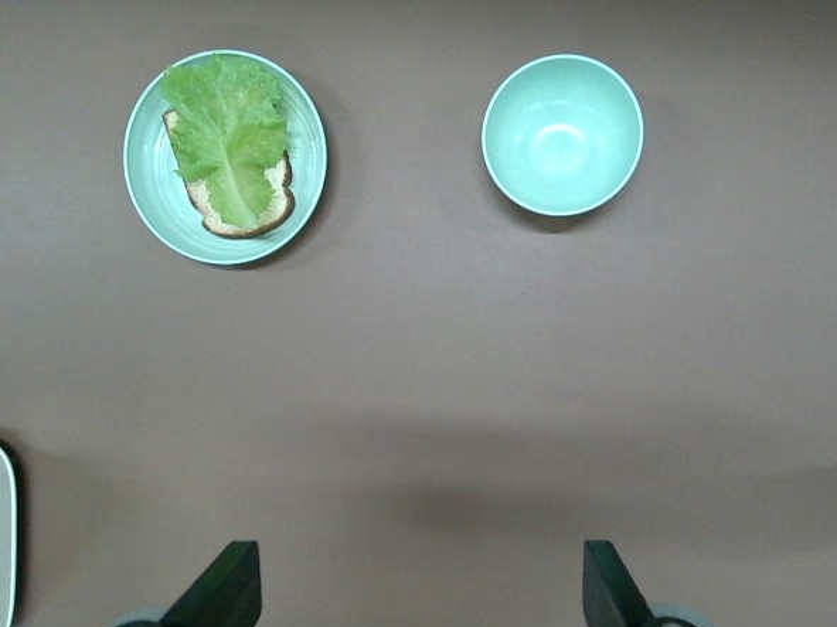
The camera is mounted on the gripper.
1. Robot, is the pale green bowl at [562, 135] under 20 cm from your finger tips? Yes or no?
No
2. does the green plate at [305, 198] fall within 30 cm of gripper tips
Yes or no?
No
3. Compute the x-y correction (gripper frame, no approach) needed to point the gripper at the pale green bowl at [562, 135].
Right by 10.6 cm, then up by 22.5 cm
